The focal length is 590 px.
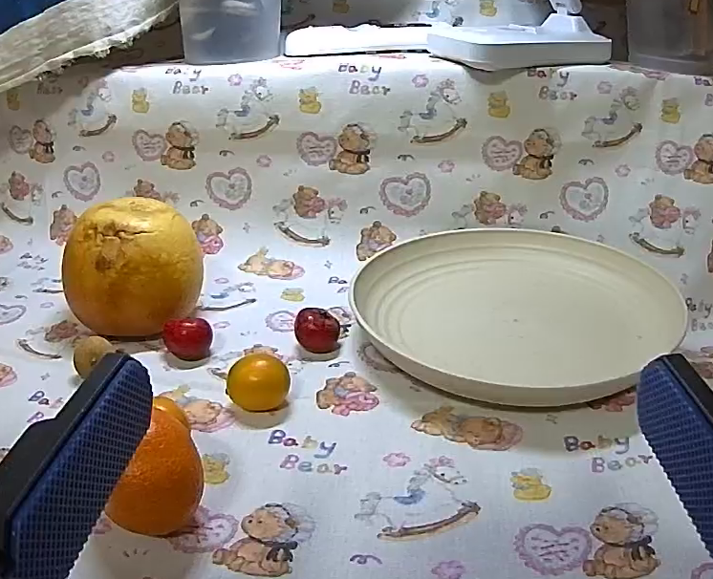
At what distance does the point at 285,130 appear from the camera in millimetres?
403

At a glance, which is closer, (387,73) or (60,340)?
(60,340)

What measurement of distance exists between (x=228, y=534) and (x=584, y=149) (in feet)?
1.107

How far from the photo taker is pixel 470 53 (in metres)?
0.358

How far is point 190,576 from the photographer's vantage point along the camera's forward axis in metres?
0.187

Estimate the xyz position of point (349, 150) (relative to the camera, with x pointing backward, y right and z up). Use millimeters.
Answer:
(-407, -5, 98)

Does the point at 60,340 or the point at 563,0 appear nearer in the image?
the point at 60,340

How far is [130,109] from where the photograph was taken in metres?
0.407

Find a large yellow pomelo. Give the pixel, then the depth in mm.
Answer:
[131,268], 303 mm

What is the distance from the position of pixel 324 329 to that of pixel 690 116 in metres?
0.300

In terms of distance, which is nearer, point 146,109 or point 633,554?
point 633,554

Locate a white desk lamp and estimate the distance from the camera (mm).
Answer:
(497, 41), 351 mm

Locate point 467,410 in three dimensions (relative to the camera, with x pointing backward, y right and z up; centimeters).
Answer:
(-27.4, 5.2, -5.9)

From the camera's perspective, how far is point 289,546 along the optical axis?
0.203 m

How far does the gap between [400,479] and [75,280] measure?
20.6cm

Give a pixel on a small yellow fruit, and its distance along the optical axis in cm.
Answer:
(258, 382), 26.7 cm

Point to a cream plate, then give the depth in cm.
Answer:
(518, 313), 34.3 cm

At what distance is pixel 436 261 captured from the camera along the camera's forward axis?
0.401m

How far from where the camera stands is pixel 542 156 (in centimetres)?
39.3

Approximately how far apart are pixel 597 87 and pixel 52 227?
449mm

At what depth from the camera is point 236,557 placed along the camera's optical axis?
0.646 ft
